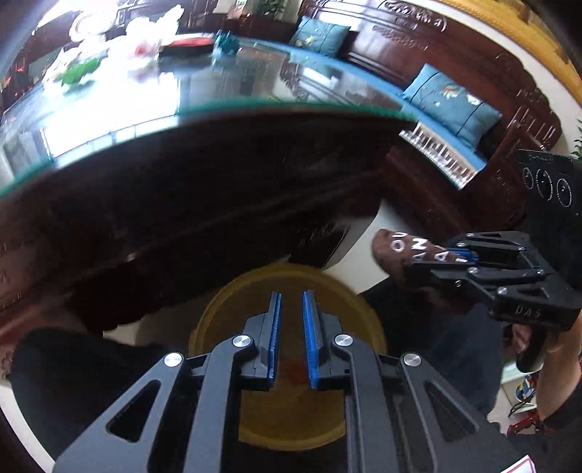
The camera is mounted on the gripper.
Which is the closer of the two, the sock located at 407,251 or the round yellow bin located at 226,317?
the sock
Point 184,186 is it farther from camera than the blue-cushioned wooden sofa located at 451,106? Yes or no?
no
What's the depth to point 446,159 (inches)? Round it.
22 in
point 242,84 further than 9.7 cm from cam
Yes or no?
yes
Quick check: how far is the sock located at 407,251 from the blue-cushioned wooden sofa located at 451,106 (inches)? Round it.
42 in
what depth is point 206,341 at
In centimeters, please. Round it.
27 cm
